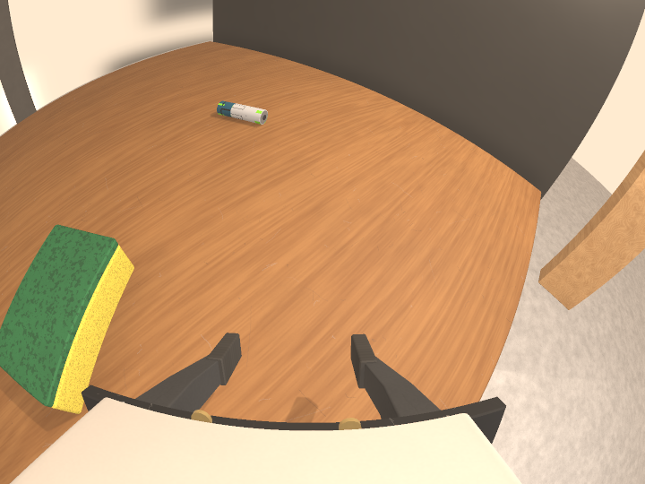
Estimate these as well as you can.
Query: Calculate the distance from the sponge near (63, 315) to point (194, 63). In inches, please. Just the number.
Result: 22.3
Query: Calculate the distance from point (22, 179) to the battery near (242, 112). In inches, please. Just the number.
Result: 13.1
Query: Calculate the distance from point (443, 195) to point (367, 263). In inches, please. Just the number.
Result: 5.0
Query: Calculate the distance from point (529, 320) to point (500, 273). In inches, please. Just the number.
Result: 48.2
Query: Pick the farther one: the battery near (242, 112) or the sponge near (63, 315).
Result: battery
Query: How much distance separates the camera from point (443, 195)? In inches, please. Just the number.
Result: 10.1
